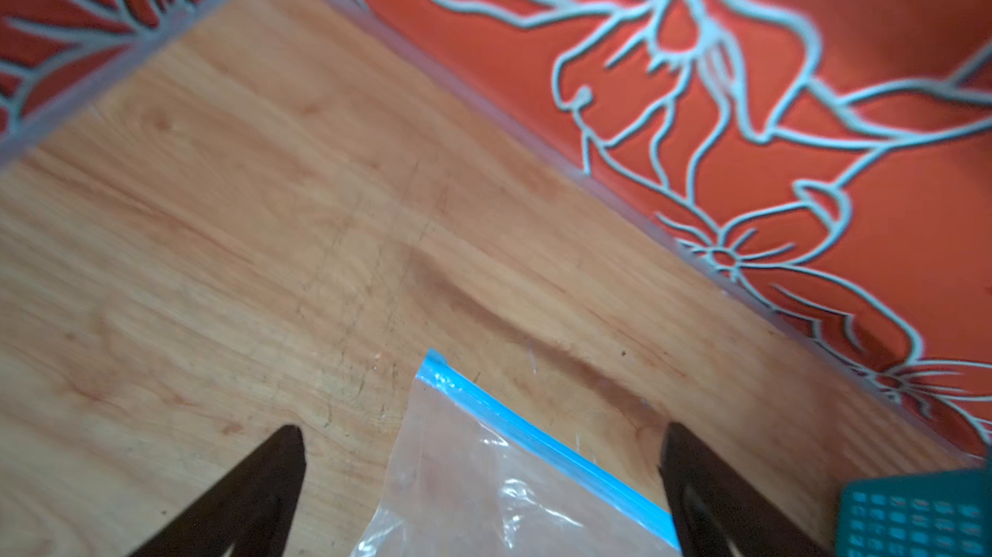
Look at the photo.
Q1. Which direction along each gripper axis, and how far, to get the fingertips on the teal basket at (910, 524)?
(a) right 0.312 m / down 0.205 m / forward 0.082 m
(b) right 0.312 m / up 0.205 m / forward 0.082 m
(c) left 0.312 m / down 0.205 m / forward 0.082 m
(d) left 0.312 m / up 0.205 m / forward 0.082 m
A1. a

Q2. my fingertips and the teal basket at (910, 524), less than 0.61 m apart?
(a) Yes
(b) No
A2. a

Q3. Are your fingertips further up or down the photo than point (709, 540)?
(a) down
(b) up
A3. b

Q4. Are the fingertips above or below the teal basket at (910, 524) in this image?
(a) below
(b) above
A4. b

